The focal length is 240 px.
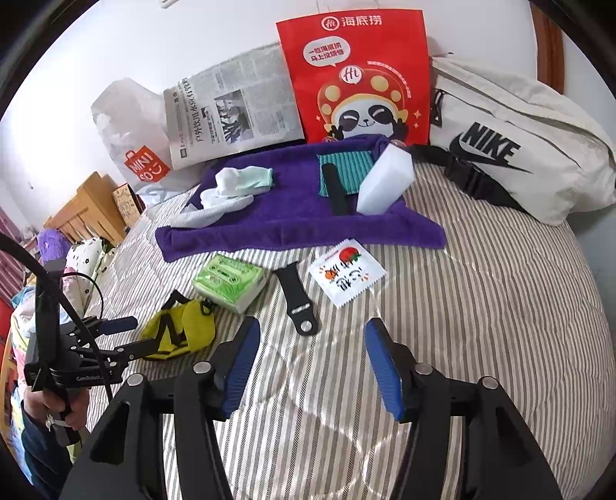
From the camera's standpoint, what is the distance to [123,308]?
0.29 meters

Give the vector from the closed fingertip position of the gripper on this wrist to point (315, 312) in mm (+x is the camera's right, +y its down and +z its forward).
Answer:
(1, 15, 102)

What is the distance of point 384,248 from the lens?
0.26 metres

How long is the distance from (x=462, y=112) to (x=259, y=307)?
1.309ft

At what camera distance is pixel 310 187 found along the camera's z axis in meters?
0.35

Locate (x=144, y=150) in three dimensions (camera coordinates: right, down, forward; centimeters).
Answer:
(-33.2, -21.9, 34.1)

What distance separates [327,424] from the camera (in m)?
0.16

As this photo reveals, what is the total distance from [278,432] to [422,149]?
44.8 cm

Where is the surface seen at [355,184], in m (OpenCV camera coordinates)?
(0.059, -0.108, 0.315)

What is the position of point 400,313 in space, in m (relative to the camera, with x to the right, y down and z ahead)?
(0.084, 0.050, 0.211)

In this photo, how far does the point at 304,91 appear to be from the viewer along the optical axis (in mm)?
326

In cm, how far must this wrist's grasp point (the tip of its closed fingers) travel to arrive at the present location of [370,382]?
9.5

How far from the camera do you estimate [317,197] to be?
33.6 cm

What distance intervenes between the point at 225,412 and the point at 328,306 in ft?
0.59

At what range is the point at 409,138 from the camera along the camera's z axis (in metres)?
0.35

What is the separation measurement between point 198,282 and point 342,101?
1.144ft

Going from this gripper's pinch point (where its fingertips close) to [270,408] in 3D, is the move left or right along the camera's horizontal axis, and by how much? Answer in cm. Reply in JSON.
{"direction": "left", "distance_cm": 3.9}

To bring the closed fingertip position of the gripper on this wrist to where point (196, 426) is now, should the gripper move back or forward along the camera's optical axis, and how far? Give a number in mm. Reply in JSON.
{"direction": "back", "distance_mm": 83}

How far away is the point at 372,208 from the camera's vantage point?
266 mm

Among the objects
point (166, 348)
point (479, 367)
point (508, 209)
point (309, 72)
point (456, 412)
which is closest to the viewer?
point (456, 412)

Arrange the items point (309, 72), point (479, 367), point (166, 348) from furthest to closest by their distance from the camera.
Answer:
point (309, 72)
point (166, 348)
point (479, 367)

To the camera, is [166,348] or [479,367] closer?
[479,367]

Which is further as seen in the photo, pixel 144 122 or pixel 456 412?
pixel 144 122

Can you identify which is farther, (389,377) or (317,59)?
(317,59)

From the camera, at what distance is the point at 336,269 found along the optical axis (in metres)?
0.25

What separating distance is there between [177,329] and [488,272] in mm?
362

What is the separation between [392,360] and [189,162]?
1.540ft
